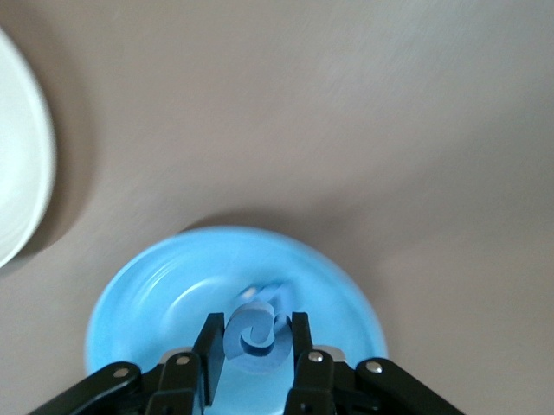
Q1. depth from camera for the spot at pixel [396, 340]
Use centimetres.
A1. approximately 23.6 cm

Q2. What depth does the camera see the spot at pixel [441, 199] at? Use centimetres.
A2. approximately 21.4 cm

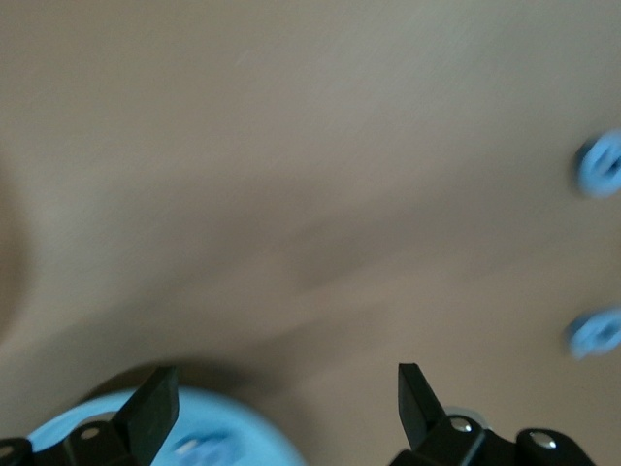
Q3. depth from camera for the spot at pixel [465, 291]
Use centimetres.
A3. approximately 23.8 cm

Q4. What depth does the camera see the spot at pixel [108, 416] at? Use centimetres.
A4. approximately 21.4 cm

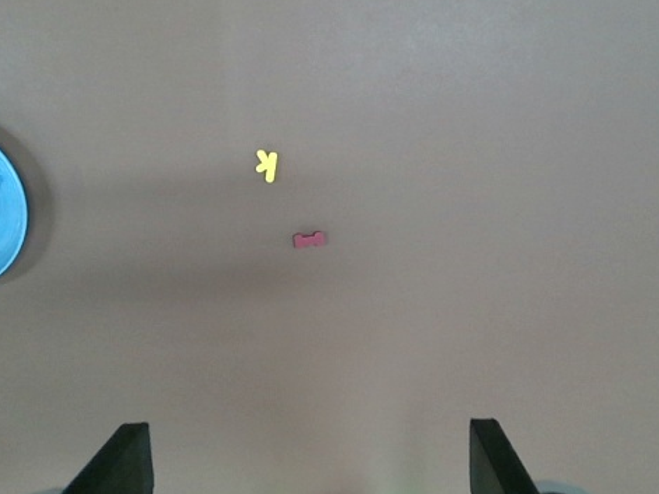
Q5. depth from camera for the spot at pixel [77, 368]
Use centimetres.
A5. approximately 67.2 cm

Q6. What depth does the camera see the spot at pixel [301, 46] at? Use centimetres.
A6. approximately 56.7 cm

